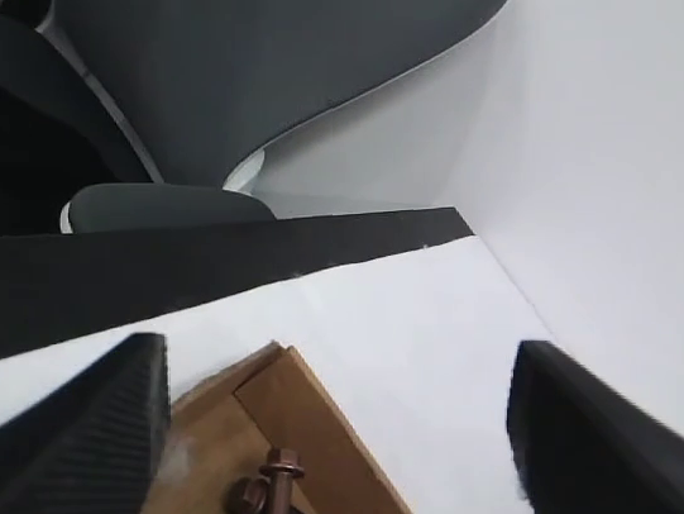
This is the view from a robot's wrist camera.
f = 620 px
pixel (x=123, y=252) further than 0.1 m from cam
Yes
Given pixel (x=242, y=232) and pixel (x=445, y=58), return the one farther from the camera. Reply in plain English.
Pixel (x=445, y=58).
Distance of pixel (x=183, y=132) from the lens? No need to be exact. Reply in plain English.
It's about 0.74 m away.
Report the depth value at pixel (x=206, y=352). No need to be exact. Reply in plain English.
It's roughly 0.31 m from the lens.
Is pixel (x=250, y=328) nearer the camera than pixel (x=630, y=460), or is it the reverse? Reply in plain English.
pixel (x=630, y=460)
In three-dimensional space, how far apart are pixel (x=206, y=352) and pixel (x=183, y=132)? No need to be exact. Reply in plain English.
approx 0.48 m
